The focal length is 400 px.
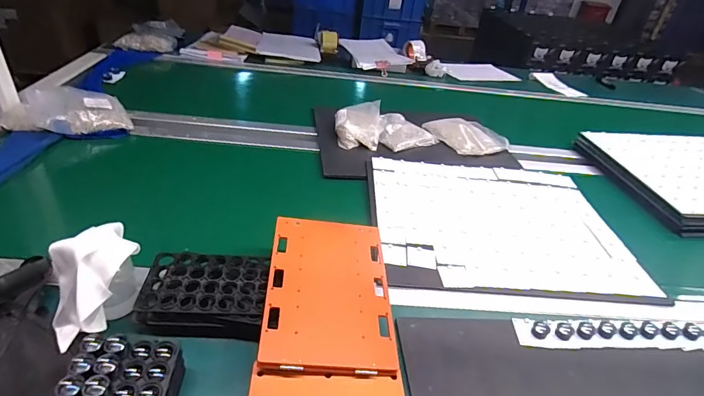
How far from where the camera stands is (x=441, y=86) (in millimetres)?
1486

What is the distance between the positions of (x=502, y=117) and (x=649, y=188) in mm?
680

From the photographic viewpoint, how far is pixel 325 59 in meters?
1.426

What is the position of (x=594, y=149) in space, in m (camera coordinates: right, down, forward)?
(0.613, -0.123, 1.023)

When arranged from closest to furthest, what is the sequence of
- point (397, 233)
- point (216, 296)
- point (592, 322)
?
1. point (216, 296)
2. point (592, 322)
3. point (397, 233)

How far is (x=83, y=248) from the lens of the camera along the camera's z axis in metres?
0.455

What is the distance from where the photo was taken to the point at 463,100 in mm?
1505

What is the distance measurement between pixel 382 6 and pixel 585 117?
1.484 m

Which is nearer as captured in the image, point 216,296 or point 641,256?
point 216,296

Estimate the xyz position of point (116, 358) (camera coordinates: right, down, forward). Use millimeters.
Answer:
(-242, 165, 404)

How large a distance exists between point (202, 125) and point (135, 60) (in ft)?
1.656

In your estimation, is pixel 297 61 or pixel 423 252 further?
pixel 297 61

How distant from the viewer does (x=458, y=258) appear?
2.225ft

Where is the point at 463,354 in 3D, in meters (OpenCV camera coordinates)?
(0.148, 0.208, 0.534)

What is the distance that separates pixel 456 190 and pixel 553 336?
347 millimetres

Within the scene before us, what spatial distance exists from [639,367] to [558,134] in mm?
1067

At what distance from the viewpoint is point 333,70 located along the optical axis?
4.618ft

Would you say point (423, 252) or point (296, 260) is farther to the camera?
point (423, 252)

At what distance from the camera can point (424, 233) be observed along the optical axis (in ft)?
2.380

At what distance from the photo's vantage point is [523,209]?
811mm

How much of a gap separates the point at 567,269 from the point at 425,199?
276 mm

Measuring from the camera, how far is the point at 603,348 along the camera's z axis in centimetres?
55.3

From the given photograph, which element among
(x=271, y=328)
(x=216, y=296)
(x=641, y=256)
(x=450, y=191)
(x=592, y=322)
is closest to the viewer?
(x=271, y=328)
